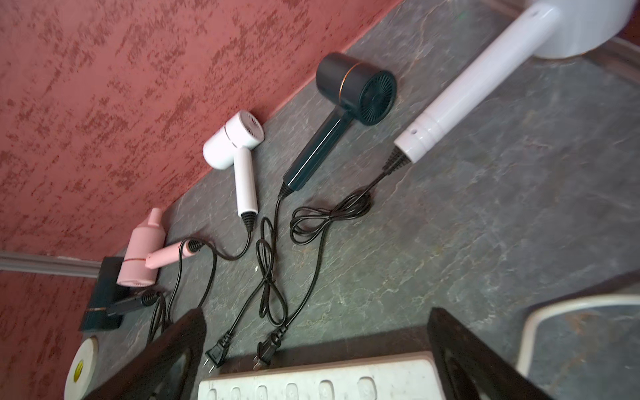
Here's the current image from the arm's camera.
1. Where is the plug @ x=216, y=353 relative to my fingertips, in my own frame? Give it in m.
0.144 m left / 0.244 m down / 0.130 m forward
2. How far must the end effector travel sideways and vertically to aim directly at the corner white blow dryer @ x=558, y=28? Give it in m.
0.214 m right / 0.123 m up
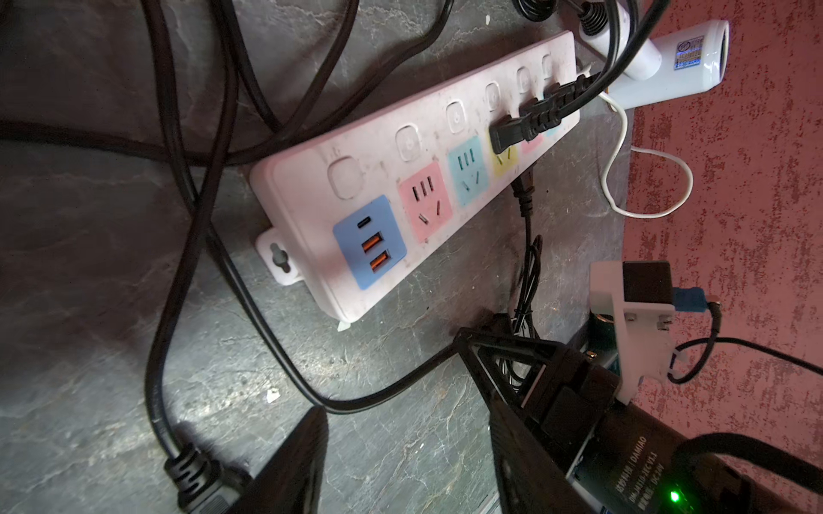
3. Where is the white power strip @ x=367, y=195 relative to my fingertips, in my own frame? Give it in m.
0.020 m left / 0.050 m up / 0.072 m forward
4. How far must the end effector travel sideways and vertically to aim directly at the thick-corded plug @ x=209, y=484? Give it in m.
0.083 m left / 0.046 m down
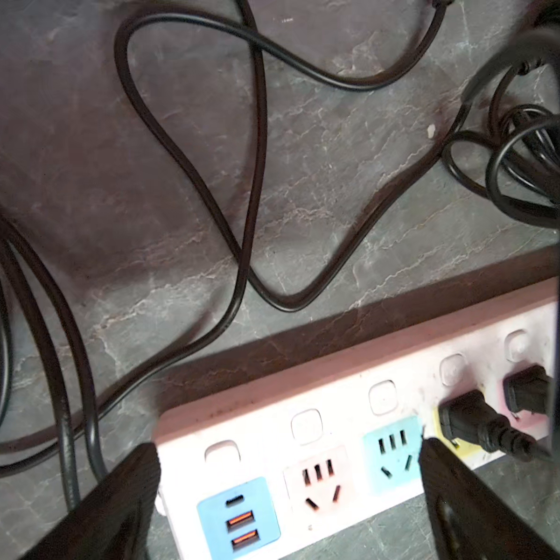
5. Where is the white power strip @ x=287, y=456 relative to my fingertips, in my own frame? Give it in m.
0.001 m left / 0.053 m down / 0.037 m forward
